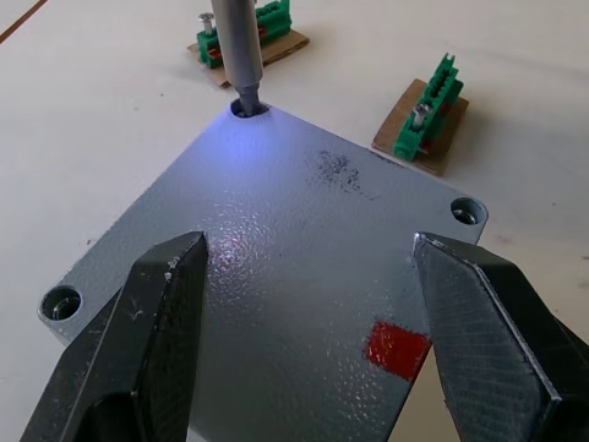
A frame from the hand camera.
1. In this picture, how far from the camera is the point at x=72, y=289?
Around 10.1 cm.
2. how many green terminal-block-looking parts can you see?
There are two of them.
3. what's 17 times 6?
17 times 6 is 102.
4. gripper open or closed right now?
It's open, with a wide gap between the two black fingers.
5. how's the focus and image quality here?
Slightly soft but clear enough.
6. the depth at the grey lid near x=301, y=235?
Around 10.9 cm.
